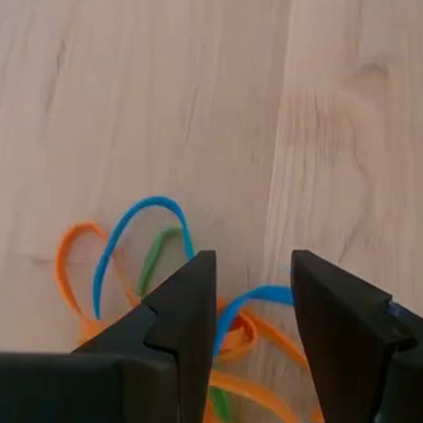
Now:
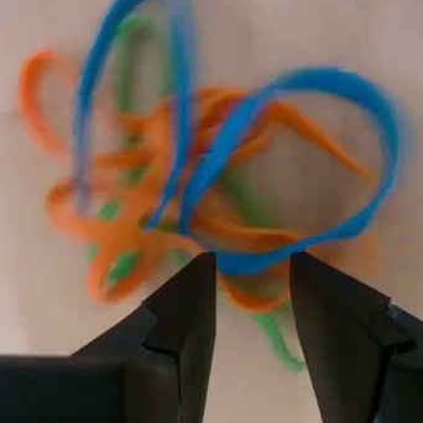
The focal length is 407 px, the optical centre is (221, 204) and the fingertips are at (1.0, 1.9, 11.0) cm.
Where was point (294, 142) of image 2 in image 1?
[268, 353]
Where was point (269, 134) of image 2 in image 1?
[251, 342]
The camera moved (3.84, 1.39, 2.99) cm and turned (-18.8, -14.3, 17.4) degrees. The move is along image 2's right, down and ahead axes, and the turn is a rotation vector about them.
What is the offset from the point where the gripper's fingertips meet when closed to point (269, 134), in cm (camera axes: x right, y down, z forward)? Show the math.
In image 1: (251, 342)
Lens distortion: small
With the camera's turn undone = (251, 342) rotated by (18.8, 14.3, -17.4) degrees = (373, 178)
Shift in x = 373 − 269 = 104 px
Pixels from centre = 373 − 221 = 152 px
Depth = (focal length × move right − pixels from centre × move ahead) ÷ shift = (407 × 3.84 − 152 × 2.99) ÷ 104 = (1562.88 − 454.48) ÷ 104 = 1108.4 ÷ 104 = 10.7 cm
Right of the camera = (x − centre x) × depth ÷ focal length = (269 − 221) × 10.7 ÷ 407 = 1.3 cm
Down from the camera = (y − centre y) × depth ÷ focal length = (134 − 204) × 10.7 ÷ 407 = -1.8 cm
Offset = (right, down, depth) − fingertips = (1.3, -1.8, 10.7) − (1.0, 1.9, 11.0) = (0.3, -3.7, -0.3) cm
Between the fingers? no
